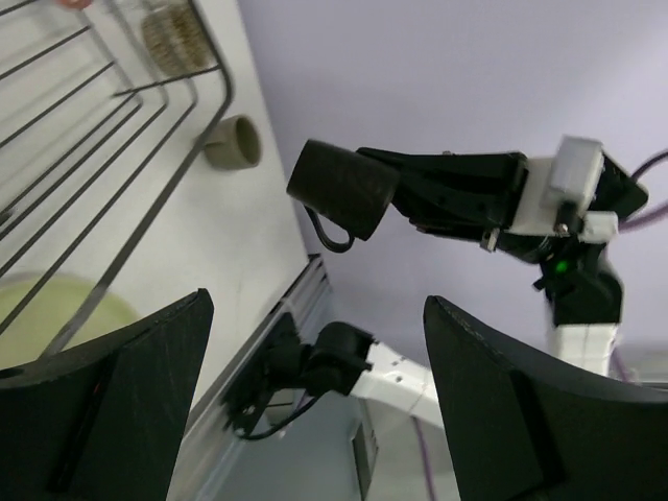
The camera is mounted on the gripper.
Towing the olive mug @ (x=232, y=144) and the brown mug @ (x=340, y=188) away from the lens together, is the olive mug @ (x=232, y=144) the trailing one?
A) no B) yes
A

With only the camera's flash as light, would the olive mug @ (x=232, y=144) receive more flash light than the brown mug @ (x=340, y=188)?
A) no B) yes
A

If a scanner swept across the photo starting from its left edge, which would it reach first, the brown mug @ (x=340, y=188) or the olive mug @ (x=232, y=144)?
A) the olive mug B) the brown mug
A

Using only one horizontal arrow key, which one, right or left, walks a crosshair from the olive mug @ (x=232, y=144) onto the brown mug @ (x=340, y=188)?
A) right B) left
A

